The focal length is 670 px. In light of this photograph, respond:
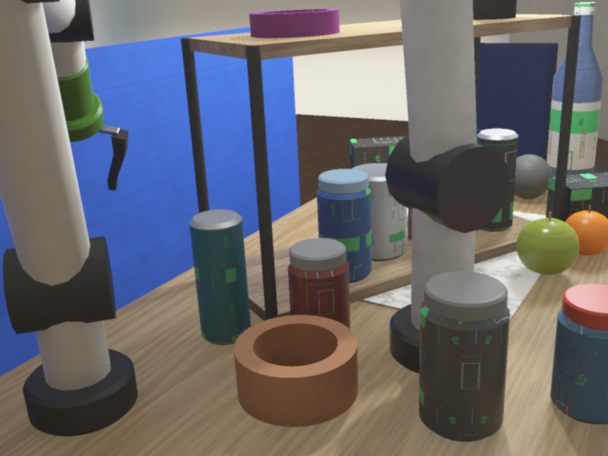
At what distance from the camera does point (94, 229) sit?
103.0 cm

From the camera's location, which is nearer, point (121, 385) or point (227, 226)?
point (121, 385)

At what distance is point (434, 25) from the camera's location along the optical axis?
52.7cm

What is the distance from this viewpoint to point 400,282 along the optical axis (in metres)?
0.800

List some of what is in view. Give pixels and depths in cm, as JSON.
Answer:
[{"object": "jar", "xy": [347, 216], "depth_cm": 75.2}, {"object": "ball", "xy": [531, 176], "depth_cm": 106.0}]

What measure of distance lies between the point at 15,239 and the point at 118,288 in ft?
1.950

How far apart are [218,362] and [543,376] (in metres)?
0.309

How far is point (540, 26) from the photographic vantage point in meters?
0.801

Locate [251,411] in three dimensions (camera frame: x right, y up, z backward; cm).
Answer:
(-4.6, -15.8, -57.8)

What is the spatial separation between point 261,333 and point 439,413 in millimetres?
179

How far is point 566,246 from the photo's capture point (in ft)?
2.560

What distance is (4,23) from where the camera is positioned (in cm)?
40.6

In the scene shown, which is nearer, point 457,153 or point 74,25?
point 457,153

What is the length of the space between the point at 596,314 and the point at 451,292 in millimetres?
113

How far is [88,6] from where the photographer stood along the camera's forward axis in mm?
691

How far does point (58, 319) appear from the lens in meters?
0.540

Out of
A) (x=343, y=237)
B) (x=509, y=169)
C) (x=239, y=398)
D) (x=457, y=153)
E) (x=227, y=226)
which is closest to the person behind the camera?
(x=457, y=153)

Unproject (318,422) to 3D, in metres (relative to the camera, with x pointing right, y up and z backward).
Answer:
(0.013, -0.164, -0.565)
